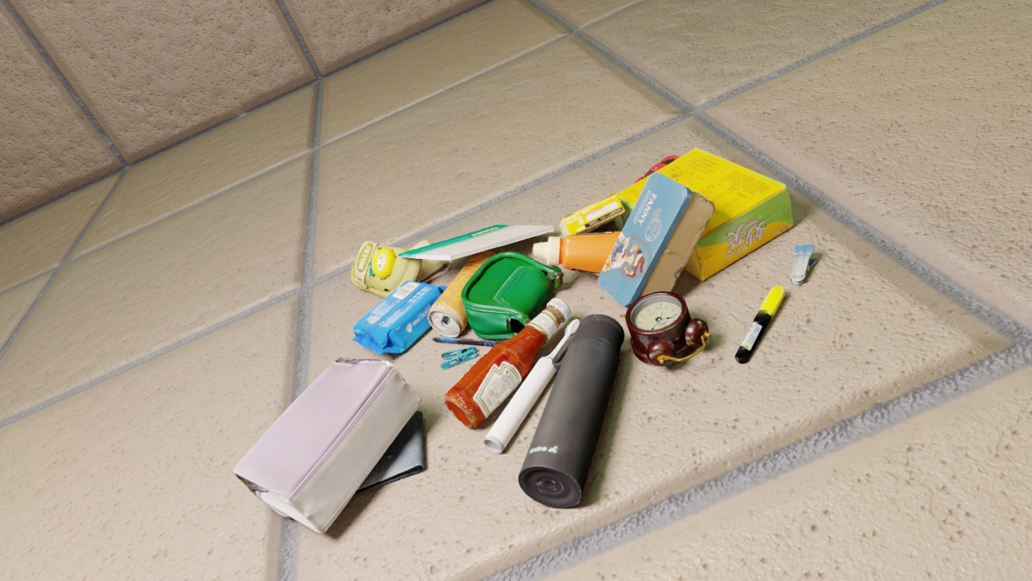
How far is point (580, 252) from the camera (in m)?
1.004
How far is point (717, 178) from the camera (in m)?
1.017
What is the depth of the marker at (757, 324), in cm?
86.5
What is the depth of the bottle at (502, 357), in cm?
94.5
